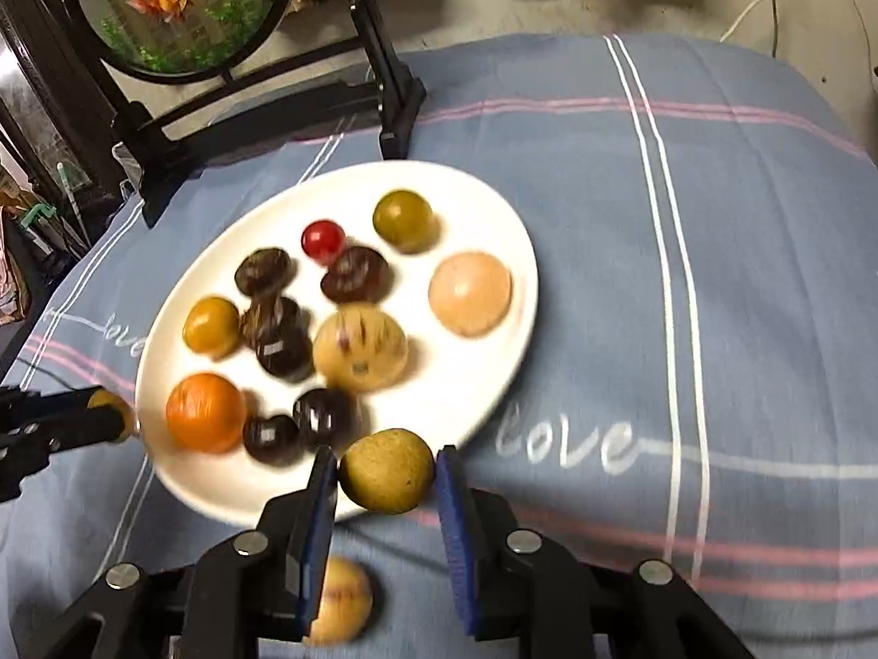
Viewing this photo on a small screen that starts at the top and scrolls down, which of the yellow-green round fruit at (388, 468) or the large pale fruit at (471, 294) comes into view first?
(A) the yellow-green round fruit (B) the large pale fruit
(B)
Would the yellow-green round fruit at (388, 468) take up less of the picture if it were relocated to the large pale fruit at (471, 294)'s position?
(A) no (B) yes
(B)
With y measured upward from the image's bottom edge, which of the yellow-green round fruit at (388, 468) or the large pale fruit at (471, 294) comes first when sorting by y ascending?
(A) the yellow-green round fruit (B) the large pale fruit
(A)
